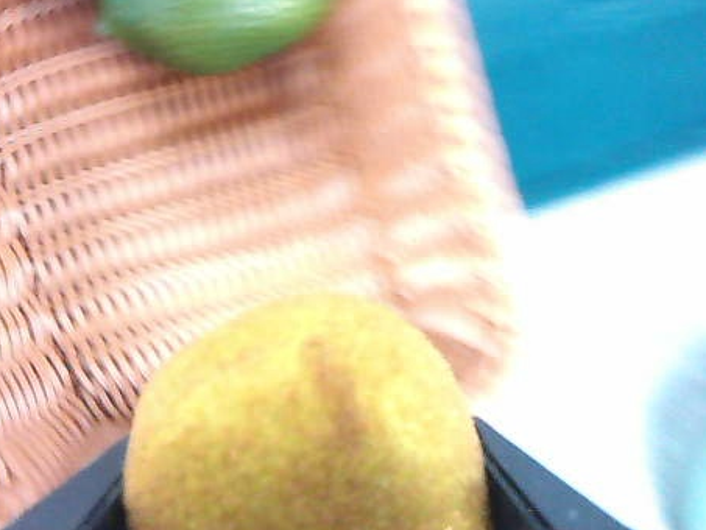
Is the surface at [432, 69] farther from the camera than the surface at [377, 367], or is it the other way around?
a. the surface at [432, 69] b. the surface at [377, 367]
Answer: a
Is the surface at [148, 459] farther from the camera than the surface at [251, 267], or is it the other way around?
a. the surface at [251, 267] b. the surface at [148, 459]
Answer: a
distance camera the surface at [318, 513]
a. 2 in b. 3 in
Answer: b
